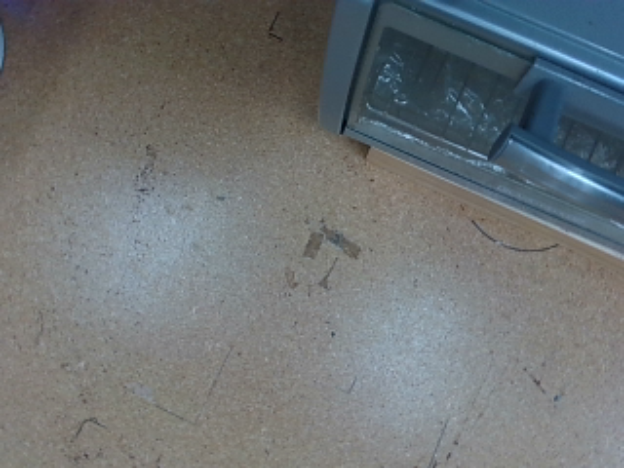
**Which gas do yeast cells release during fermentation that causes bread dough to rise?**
Carbon dioxide

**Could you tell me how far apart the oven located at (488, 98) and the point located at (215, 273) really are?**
About 260 mm.

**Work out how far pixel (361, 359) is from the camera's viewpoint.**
Somewhere near 506 mm.

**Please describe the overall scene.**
A speckled tan surface with dark scuffs, scratches and two soft patches of reflected light fills most of the view. A grey appliance with a transparent front panel and a curved handle stands at the upper right.

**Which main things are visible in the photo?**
A grey appliance and a speckled tan surface

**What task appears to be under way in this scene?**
No clear task is evident

